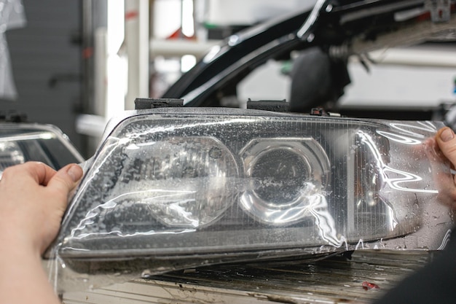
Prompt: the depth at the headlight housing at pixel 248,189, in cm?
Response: 105.3cm

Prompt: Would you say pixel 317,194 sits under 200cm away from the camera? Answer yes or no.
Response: Yes

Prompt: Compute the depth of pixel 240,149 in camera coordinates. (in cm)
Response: 106.6cm

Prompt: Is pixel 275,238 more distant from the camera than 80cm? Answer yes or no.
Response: Yes

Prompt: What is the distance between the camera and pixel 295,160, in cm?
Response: 107.9cm

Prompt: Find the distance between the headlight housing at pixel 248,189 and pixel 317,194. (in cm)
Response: 10.7cm

